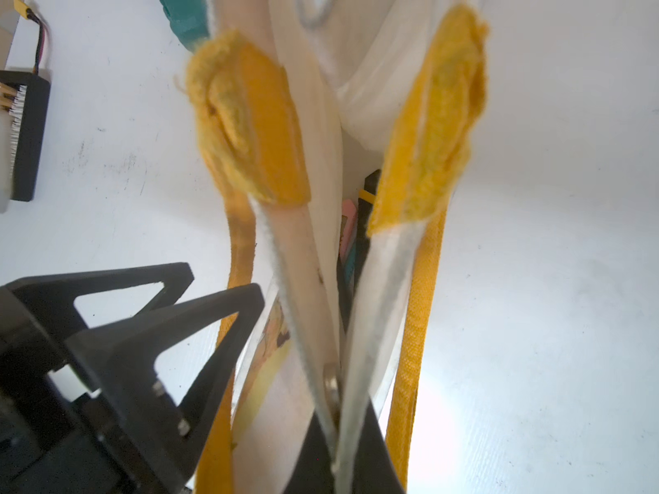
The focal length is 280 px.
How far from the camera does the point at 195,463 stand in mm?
113

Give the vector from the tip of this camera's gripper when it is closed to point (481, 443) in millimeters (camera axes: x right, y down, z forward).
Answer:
(142, 124, 165)

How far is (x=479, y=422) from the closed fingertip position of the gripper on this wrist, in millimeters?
242

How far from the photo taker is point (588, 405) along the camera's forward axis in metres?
0.247

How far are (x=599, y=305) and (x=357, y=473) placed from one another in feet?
0.990

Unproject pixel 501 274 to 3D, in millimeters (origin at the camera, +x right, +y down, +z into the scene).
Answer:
(164, 24, 262)

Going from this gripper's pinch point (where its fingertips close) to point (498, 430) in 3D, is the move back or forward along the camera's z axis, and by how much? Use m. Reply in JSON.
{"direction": "forward", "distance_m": 0.163}

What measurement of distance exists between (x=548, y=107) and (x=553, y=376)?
236mm

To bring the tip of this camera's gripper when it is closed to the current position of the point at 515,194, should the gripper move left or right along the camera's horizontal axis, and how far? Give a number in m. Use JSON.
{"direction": "right", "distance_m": 0.176}

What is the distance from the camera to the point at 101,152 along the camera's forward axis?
1.092 ft

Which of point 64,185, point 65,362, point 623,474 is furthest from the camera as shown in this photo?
point 64,185

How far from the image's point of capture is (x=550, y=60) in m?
0.262

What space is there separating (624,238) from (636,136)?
8.9 centimetres

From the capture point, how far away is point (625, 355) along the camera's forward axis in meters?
0.243

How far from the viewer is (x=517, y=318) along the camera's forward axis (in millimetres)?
259

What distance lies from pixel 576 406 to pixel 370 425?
0.290m

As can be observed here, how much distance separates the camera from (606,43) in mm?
255

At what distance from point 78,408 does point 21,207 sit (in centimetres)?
38.8

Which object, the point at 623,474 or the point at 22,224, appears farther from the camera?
the point at 22,224

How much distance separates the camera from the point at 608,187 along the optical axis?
9.82 inches

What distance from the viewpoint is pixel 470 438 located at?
0.861 ft

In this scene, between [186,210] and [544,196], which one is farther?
[186,210]

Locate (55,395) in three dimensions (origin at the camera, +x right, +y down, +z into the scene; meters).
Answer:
(-0.097, 0.049, 0.100)

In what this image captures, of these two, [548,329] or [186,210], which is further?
[186,210]

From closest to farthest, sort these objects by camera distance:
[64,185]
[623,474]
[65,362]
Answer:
[65,362]
[623,474]
[64,185]

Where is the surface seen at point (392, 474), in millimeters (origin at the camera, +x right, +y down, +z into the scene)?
(14, 47, 62)

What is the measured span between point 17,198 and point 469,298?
0.536 metres
